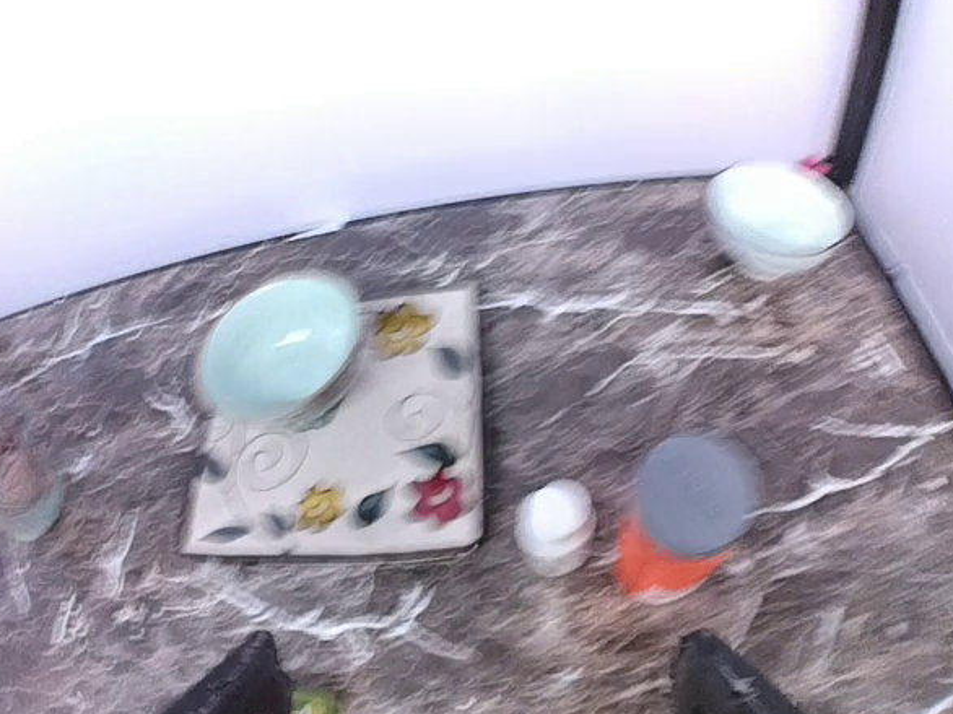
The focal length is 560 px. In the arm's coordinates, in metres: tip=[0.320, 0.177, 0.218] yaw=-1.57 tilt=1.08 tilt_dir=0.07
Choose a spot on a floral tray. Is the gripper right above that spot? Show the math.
Floral tray: at (384, 482)
Where the gripper would land: (539, 707)
Gap right in the picture ≈ -0.091 m
Gap up in the picture ≈ 0.139 m
Picture right, in the arm's axes = (cos(yaw), sin(yaw)) = (cos(-1.57), sin(-1.57)) = (0.001, -1.000)
Picture up, in the arm's axes = (-sin(yaw), cos(yaw)) = (1.000, 0.001)
Move = gap right × picture right + gap up × picture up = -0.091 × (0.001, -1.000) + 0.139 × (1.000, 0.001) = (0.139, 0.091) m
Goal = tip + move = (0.320, 0.177) + (0.139, 0.091) = (0.459, 0.268) m
Length of the move = √(0.139² + 0.091²) = 0.166 m
Lined up (within 0.02 m)? 0.166 ≥ 0.02, so no
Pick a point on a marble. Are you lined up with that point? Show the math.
Marble: at (864, 591)
Where the gripper would land: (539, 707)
Gap right in the picture ≈ 0.198 m
Gap up in the picture ≈ 0.038 m
Picture right, in the arm's axes = (cos(yaw), sin(yaw)) = (cos(-1.57), sin(-1.57)) = (0.001, -1.000)
Picture up, in the arm's axes = (-sin(yaw), cos(yaw)) = (1.000, 0.001)
Move = gap right × picture right + gap up × picture up = 0.198 × (0.001, -1.000) + 0.038 × (1.000, 0.001) = (0.038, -0.198) m
Goal = tip + move = (0.320, 0.177) + (0.038, -0.198) = (0.358, -0.021) m
Length of the move = √(0.038² + (-0.198)²) = 0.202 m
Lined up (within 0.02 m)? 0.202 ≥ 0.02, so no
